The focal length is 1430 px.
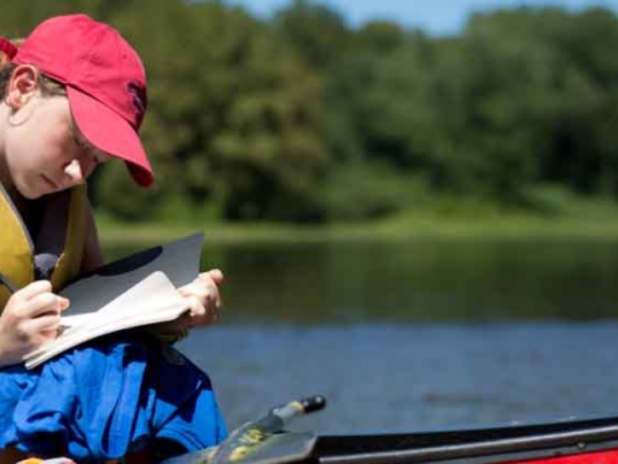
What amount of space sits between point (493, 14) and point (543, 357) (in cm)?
5490

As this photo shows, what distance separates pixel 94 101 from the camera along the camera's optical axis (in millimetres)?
3436

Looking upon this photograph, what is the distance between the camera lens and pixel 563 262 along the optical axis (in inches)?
1309

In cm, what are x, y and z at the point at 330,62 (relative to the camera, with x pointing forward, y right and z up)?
(7646, 114, 907)

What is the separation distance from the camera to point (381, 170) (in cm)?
5999

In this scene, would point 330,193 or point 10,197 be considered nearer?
point 10,197

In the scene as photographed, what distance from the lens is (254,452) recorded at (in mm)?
3331

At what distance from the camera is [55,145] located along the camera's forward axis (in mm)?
3454

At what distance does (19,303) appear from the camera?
131 inches

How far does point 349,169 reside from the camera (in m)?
57.8

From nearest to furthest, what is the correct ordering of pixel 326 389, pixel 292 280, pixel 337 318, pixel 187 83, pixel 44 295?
1. pixel 44 295
2. pixel 326 389
3. pixel 337 318
4. pixel 292 280
5. pixel 187 83

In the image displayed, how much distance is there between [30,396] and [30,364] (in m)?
0.08

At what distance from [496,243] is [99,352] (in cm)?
4329

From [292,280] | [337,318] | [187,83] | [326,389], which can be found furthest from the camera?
[187,83]

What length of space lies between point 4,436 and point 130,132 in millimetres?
799

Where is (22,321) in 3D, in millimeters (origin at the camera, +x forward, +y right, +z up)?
(3303, -670, -209)

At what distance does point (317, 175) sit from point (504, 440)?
1984 inches

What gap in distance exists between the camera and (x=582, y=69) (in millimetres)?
60655

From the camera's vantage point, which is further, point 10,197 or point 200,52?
point 200,52

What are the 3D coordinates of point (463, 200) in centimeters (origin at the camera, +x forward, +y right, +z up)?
(5819, 623, 128)

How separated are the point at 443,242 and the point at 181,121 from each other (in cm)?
1121

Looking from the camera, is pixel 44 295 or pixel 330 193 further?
pixel 330 193

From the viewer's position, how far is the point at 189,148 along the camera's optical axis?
174ft
